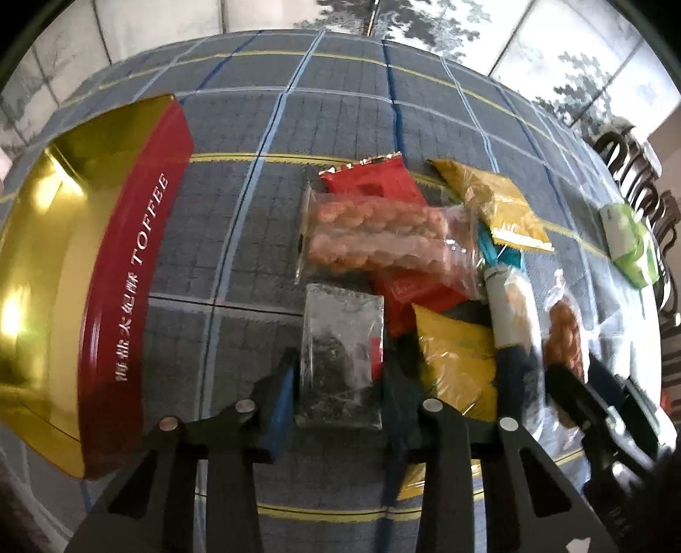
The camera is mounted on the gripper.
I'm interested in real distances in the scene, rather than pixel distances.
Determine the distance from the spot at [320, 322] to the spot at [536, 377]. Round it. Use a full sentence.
The distance from the spot at [320, 322] to the spot at [536, 377] is 5 inches.
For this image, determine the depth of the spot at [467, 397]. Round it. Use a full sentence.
Along the camera's viewing axis, the spot at [467, 397] is 4 inches out.
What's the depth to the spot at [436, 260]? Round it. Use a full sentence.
The photo places the spot at [436, 260] at a depth of 5 inches.
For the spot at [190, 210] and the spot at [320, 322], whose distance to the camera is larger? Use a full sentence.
Of the spot at [190, 210] and the spot at [320, 322], the one with the larger depth is the spot at [190, 210].
